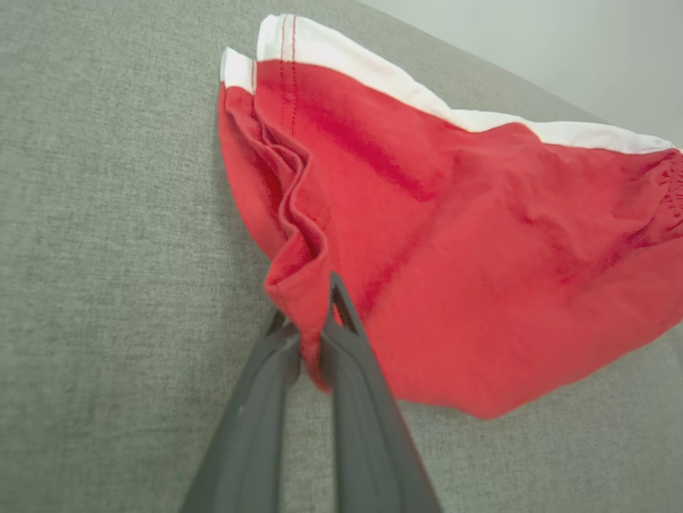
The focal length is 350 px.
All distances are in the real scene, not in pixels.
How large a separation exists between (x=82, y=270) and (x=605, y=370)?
0.772ft

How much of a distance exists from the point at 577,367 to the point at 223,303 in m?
0.146

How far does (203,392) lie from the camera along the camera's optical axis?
93mm

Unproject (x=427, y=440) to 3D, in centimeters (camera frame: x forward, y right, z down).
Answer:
(12.2, 2.9, 6.3)

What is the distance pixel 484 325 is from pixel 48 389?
0.466ft

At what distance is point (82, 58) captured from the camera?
11.7 cm

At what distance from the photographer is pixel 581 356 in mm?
154

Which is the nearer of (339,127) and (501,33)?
(339,127)

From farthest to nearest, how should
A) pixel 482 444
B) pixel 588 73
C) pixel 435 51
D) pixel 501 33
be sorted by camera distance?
pixel 588 73 → pixel 501 33 → pixel 435 51 → pixel 482 444

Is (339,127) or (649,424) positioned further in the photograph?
(649,424)

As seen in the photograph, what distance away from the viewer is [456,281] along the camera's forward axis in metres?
0.138

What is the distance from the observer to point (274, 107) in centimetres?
13.3

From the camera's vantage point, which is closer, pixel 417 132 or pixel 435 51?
pixel 417 132

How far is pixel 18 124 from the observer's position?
9.5 centimetres

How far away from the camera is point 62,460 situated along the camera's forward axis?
0.239 feet

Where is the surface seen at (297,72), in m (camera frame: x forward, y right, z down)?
(0.135, -0.018, -0.074)

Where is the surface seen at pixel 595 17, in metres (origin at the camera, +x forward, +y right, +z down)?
(0.539, 0.393, -0.369)

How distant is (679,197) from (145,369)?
0.973 feet

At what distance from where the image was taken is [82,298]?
8.6 cm

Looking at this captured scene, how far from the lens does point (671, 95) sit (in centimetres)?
72.0

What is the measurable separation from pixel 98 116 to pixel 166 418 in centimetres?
10.2

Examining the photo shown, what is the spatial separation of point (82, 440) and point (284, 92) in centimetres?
13.2

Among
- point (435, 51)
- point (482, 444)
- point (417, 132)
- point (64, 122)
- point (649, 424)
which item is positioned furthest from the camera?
point (435, 51)
